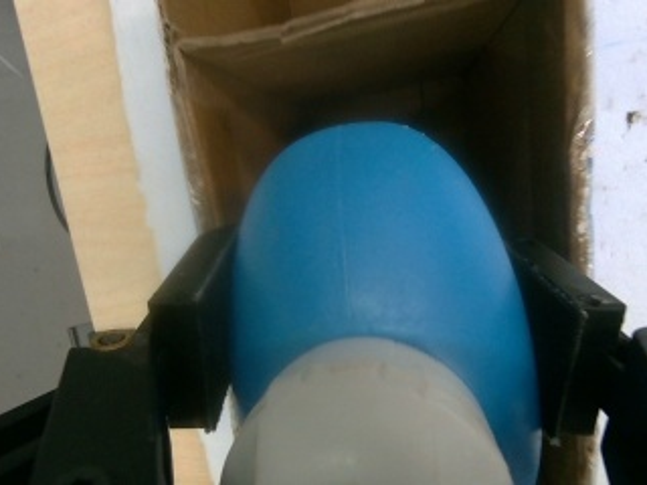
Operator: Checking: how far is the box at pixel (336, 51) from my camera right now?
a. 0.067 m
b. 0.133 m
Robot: b
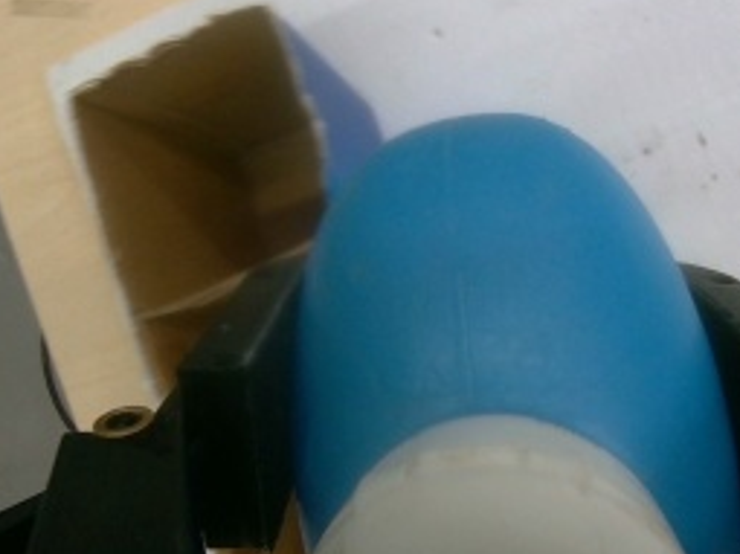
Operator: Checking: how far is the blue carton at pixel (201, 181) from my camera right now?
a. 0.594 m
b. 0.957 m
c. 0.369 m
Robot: c
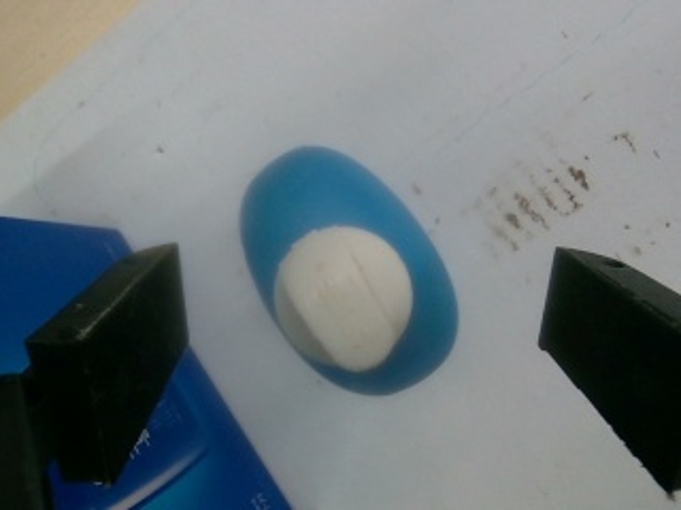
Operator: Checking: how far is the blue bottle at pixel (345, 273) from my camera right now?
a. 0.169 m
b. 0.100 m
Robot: b
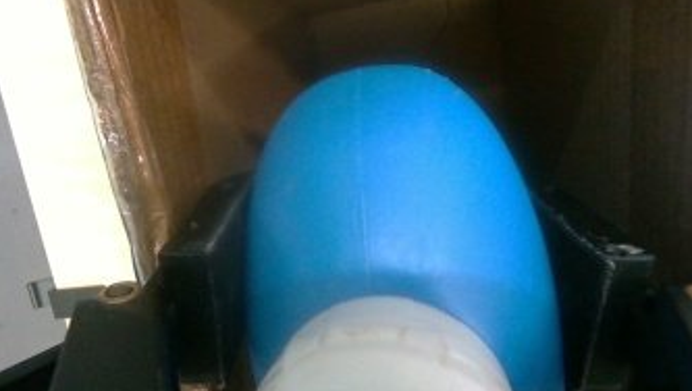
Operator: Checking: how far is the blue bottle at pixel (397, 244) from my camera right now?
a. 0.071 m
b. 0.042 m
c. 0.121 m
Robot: a
